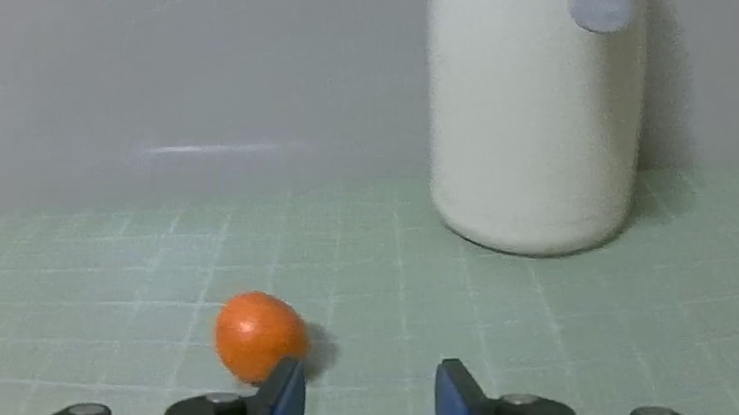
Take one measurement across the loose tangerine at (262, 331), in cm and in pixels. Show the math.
Physical size ≈ 3.8 cm
Opposite edges: (218, 356), (296, 312)
Size in the image = √((296 − 218)² + (356 − 312)²) = 90 px
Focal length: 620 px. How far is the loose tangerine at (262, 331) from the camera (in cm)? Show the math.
Distance from the camera = focal length × physical size / size in the image = 620 × 3.8 / 90 = 26.2 cm
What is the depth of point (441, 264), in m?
0.348
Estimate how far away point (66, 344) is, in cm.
29.6
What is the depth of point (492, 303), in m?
0.314
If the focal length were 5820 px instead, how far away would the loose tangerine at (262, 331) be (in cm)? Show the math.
Distance from the camera = focal length × physical size / size in the image = 5820 × 3.8 / 90 = 245.7 cm
